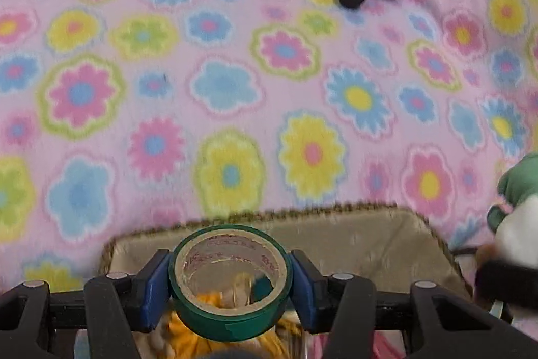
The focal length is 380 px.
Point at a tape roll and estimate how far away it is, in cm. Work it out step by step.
Pixel: (208, 246)
Edge pixels: (170, 283), (291, 283)
Size in pixels = 291 - 170 = 121 px
Actual size: about 4.4 cm
Depth = focal length * actual size / size in pixels = 380 * 4.4 / 121 = 13.8 cm
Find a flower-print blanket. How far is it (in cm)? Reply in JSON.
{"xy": [27, 101], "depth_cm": 25.3}
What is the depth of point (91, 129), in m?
0.25
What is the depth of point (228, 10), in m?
0.36
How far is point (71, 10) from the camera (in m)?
0.32
